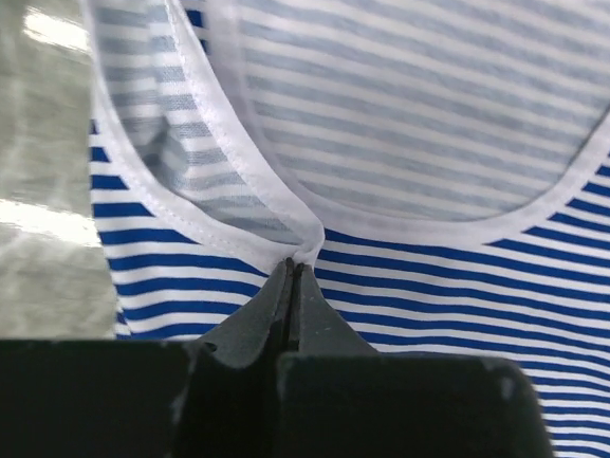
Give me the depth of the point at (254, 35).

Approximately 6.1 inches.

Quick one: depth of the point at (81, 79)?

The depth is 6.1 inches.

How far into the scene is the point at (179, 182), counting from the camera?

I'd estimate 6.4 inches.

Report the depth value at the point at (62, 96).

6.1 inches or so.

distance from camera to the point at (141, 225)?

Close to 6.7 inches.

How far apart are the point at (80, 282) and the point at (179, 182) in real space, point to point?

approx 2.5 inches

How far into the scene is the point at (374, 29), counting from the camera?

Roughly 6.3 inches.

